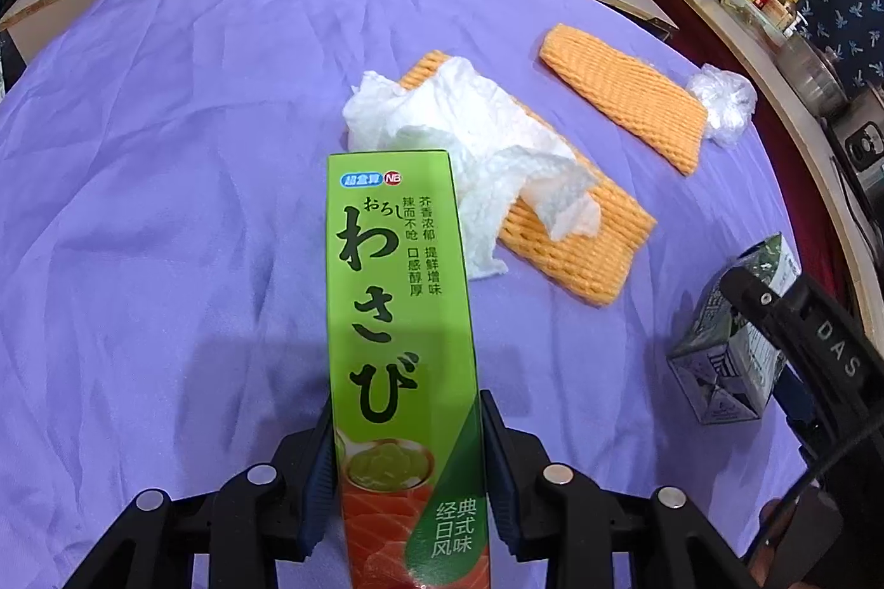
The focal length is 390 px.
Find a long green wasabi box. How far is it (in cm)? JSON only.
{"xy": [395, 293], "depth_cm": 10.6}
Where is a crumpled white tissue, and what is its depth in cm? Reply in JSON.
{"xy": [471, 141], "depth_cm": 12.8}
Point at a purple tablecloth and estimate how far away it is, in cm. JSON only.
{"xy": [122, 268], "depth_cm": 11.9}
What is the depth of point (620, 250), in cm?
15.8
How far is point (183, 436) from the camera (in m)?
0.109
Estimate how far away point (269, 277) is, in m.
0.131
